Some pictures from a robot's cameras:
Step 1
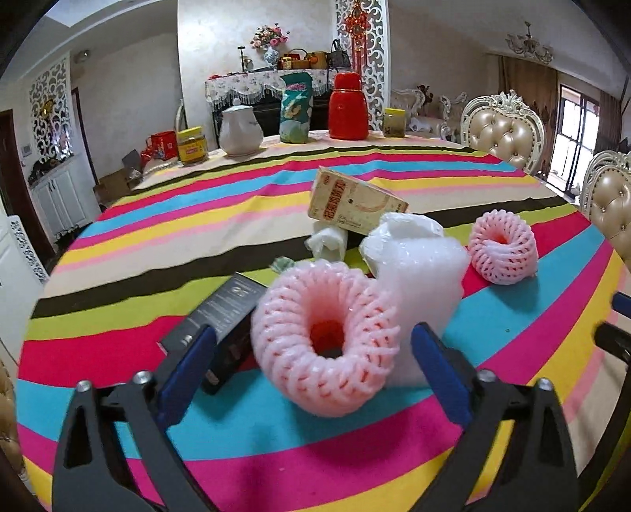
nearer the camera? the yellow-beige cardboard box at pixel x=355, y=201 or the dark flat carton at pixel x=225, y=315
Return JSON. {"answer": "dark flat carton"}
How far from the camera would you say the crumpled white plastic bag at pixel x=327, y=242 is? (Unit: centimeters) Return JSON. {"answer_cm": 23.3}
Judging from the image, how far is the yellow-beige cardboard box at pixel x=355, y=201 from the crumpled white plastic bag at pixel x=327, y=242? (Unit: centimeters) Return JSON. {"answer_cm": 5.1}
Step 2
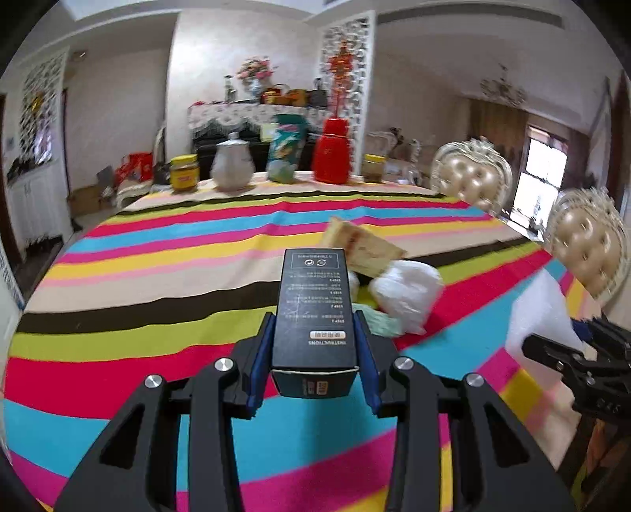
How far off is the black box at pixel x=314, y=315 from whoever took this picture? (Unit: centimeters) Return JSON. {"answer_cm": 11.3}
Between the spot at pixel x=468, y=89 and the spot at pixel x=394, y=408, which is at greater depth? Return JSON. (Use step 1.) {"answer": "spot at pixel x=468, y=89"}
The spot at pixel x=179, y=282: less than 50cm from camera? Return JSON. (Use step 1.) {"answer": true}
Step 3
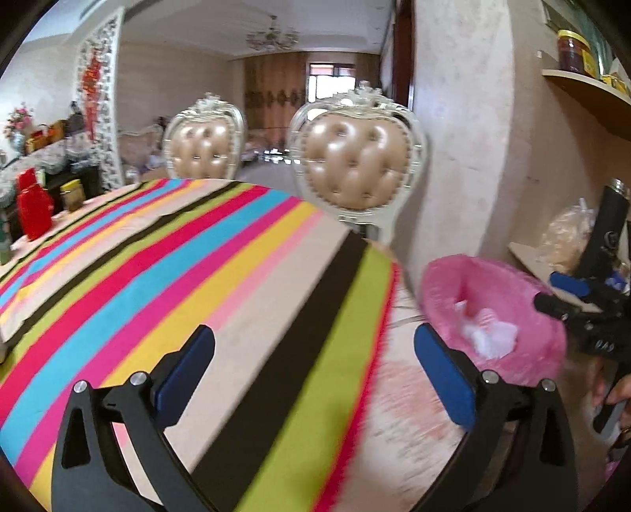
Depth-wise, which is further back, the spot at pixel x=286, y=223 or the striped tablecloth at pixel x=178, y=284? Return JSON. {"answer": "spot at pixel x=286, y=223"}
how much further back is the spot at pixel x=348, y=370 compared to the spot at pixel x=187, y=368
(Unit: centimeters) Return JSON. {"answer_cm": 11.2}
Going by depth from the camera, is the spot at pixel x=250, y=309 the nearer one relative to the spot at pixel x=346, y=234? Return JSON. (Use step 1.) {"answer": true}
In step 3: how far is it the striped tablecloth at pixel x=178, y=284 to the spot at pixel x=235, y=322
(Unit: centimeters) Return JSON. {"answer_cm": 11.0}
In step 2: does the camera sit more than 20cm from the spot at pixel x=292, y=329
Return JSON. {"answer": false}
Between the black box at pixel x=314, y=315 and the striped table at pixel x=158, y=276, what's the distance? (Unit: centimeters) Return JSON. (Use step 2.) {"answer_cm": 27.8}
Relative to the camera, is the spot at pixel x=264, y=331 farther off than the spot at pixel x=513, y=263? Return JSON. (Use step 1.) {"answer": false}
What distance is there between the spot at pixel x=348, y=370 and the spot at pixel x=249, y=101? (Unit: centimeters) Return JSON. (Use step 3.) {"answer_cm": 587.6}
